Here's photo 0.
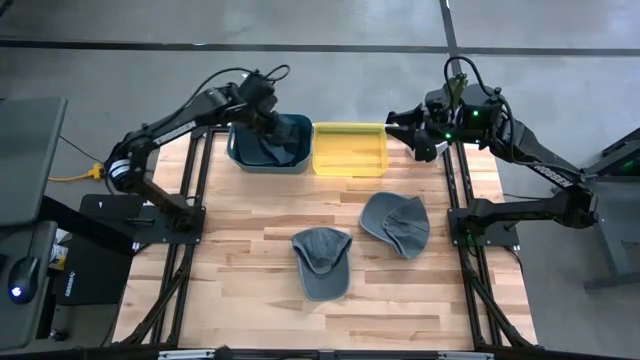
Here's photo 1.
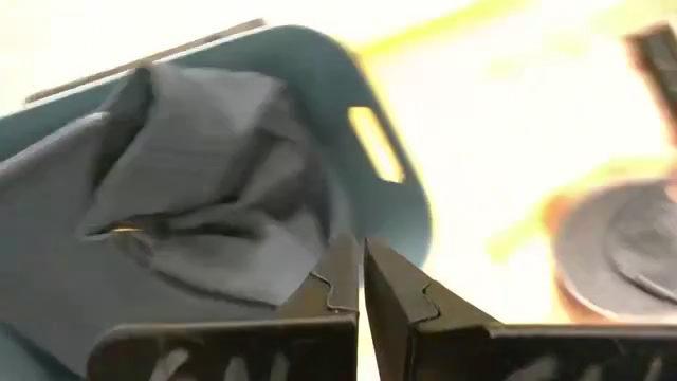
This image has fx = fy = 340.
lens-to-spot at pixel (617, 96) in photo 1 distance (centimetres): 45.7
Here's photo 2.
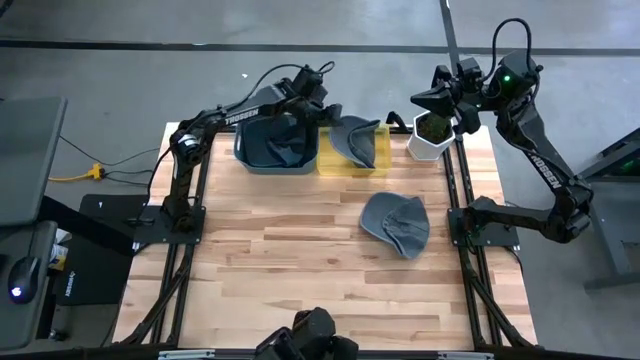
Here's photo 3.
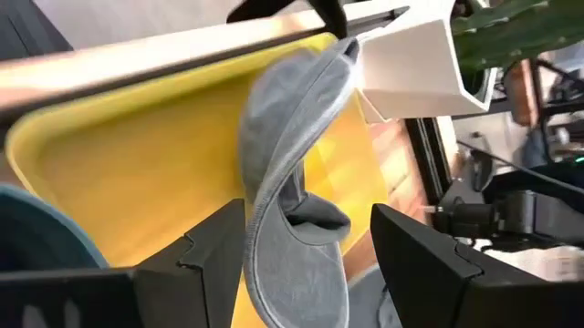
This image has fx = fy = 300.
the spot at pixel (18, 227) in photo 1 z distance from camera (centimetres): 18.6
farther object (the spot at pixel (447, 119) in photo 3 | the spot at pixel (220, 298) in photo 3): spot at pixel (447, 119) in photo 3
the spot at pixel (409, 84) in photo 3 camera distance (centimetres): 32.9
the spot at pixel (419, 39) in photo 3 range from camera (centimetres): 30.6
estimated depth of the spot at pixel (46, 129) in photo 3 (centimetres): 16.7
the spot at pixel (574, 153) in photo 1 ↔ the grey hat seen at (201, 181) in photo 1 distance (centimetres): 43.9
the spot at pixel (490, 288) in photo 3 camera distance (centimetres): 5.5
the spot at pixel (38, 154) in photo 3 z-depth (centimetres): 17.8
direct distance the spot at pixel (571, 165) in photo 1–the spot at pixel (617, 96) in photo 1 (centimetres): 13.5
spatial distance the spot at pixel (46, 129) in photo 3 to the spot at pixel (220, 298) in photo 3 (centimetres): 16.3
